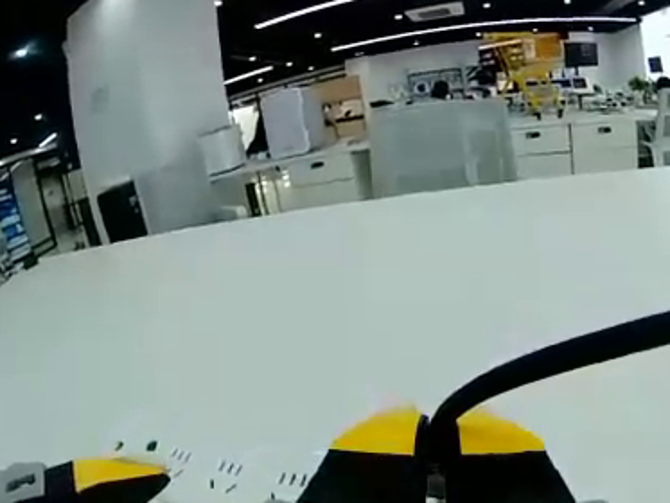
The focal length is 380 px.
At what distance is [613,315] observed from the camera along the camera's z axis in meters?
0.227

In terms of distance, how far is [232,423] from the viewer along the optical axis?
0.242m

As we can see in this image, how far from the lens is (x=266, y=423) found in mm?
235

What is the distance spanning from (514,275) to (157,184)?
2647 millimetres

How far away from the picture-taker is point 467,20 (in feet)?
15.288

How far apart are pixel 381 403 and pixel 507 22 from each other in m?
6.043

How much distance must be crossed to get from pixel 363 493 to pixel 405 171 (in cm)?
116.0

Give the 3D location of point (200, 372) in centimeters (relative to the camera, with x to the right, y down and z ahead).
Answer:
(-12.3, 10.5, 30.9)

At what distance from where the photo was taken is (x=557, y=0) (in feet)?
13.436

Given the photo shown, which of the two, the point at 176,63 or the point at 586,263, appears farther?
the point at 176,63

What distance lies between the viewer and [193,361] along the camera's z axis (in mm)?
328

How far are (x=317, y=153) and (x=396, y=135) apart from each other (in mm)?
1007

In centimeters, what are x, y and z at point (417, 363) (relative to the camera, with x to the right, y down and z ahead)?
(5.5, 8.0, 25.5)

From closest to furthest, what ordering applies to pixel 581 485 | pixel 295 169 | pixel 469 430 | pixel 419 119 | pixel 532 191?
1. pixel 469 430
2. pixel 581 485
3. pixel 532 191
4. pixel 419 119
5. pixel 295 169

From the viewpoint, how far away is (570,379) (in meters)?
0.190

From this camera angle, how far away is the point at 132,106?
2264mm

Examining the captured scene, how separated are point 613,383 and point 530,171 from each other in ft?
6.272

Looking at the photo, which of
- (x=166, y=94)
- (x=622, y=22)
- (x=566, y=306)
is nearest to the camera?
(x=566, y=306)

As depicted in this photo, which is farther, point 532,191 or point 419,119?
point 419,119

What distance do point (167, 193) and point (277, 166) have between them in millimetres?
959

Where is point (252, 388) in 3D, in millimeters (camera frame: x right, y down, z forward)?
(-67, 103, 274)

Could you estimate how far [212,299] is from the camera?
1.511 ft

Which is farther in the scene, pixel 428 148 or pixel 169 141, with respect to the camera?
pixel 169 141
